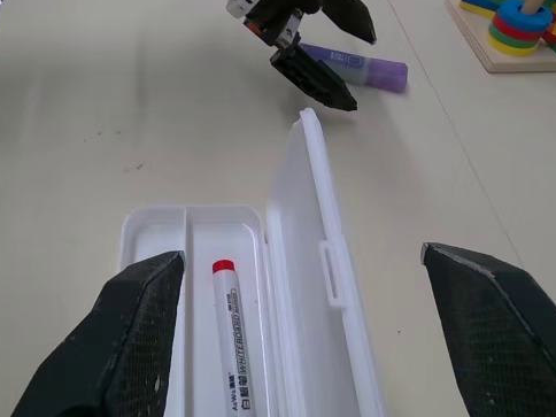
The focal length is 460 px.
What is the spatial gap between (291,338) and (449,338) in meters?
0.153

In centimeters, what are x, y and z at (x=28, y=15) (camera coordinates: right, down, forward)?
(-23.2, -17.9, 41.2)

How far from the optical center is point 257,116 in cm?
36.1

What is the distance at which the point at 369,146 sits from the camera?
0.357 meters

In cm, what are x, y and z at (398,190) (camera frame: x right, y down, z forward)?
(8.8, -1.3, 33.5)

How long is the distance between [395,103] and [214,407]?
0.934 ft

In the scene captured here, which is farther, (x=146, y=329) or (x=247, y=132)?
(x=247, y=132)

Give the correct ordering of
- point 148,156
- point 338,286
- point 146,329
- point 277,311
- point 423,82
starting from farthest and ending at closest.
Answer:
point 423,82, point 148,156, point 277,311, point 338,286, point 146,329

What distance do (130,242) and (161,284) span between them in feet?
0.675

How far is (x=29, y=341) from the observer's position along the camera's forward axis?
239mm

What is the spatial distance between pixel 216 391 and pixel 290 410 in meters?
0.040

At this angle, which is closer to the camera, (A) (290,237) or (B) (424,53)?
(A) (290,237)

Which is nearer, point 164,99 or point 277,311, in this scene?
point 277,311

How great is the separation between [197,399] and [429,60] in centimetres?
36.7

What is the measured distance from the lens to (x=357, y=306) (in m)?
0.152

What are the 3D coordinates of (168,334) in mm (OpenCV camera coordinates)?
(-22, 26, 90)

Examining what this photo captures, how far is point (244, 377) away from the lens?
0.750 feet

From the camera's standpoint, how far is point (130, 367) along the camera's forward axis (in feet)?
0.215

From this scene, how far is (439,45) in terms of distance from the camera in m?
0.456

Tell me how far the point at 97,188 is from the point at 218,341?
137 millimetres

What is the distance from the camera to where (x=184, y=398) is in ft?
0.740

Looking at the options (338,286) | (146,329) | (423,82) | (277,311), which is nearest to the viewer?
(146,329)

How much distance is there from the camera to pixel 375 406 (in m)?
0.135
